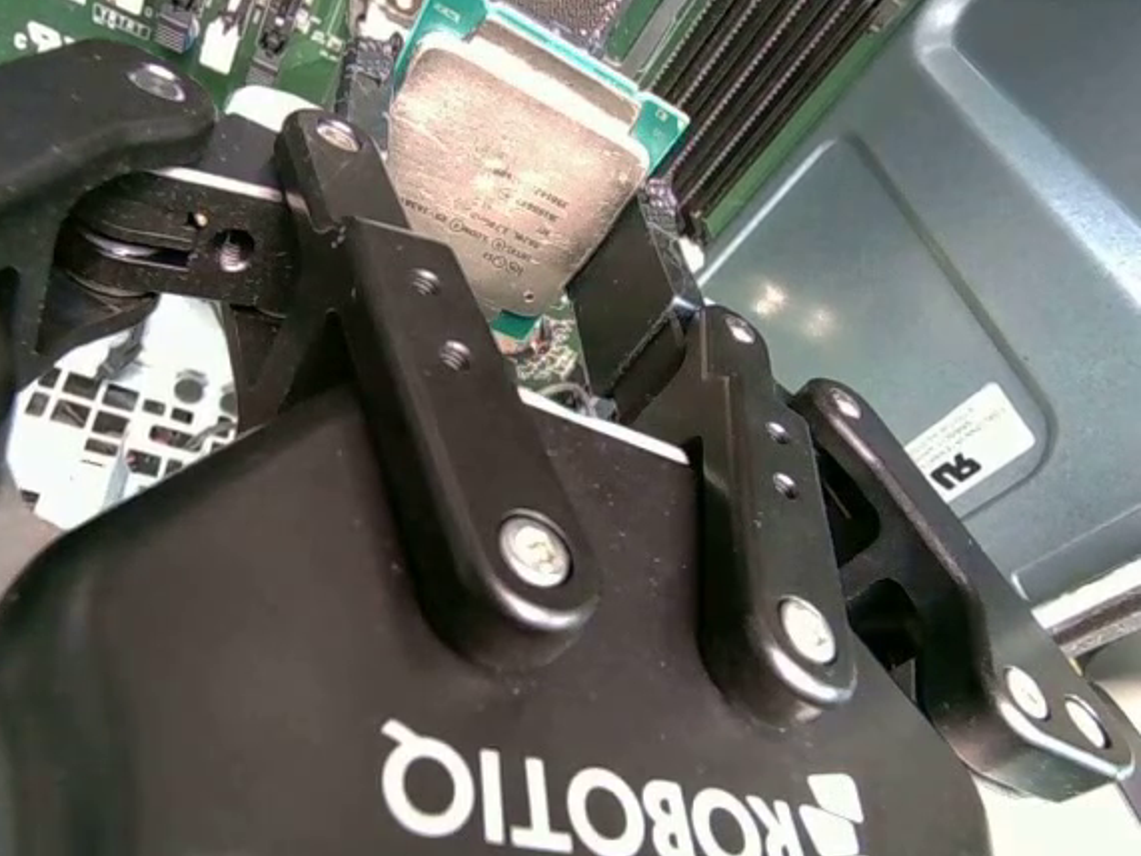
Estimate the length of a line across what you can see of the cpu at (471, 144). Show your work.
Actual size ≈ 4.8 cm
Edge pixels: (392, 95), (609, 231)
Size in pixels = √((609 - 392)² + (231 - 95)²) = 256 px
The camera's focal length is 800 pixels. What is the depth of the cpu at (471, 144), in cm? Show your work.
Distance = focal length · actual size / size in pixels = 800 · 4.8 / 256 = 15.0 cm
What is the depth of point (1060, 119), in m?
0.16
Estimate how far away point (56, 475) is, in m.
0.25
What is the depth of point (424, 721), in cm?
6.2
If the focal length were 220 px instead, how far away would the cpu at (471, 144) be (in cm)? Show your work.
Distance = focal length · actual size / size in pixels = 220 · 4.8 / 256 = 4.1 cm
